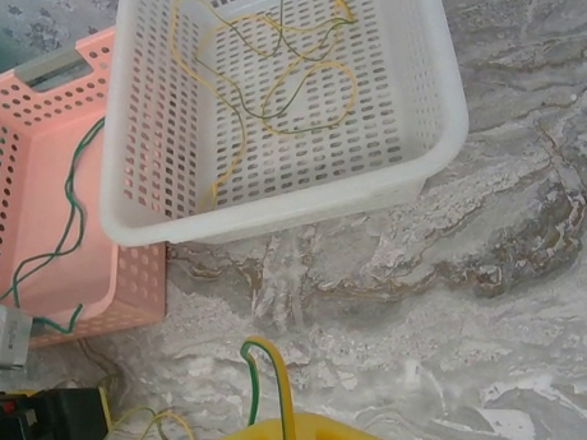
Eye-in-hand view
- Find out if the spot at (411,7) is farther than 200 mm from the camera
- Yes
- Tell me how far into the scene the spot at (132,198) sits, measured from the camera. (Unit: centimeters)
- 38.8 cm
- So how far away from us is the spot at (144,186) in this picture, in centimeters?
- 40.5 cm
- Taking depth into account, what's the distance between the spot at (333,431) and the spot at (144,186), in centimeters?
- 35.4 cm
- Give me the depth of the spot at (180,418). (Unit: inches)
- 15.3 in
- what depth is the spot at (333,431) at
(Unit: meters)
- 0.081 m
